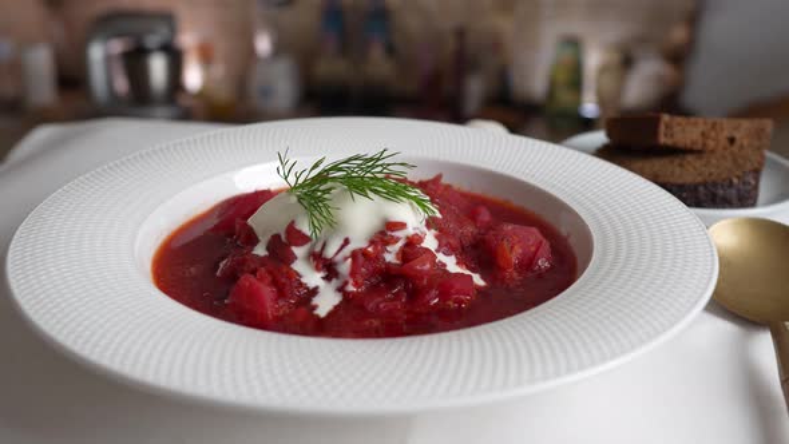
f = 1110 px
I'm curious how wide the dill sprig is.
2.8 centimeters
Could you tell me how far apart the dill sprig near <353, 181> and the red beetroot soup near <377, 281> really are?
4.6 centimeters
Of the red beetroot soup and the slice of dark rye bread near <688, 133>, which has the smaller depth?
The red beetroot soup
How much does the slice of dark rye bread near <688, 133> measure along its longest side?
8.0 centimeters
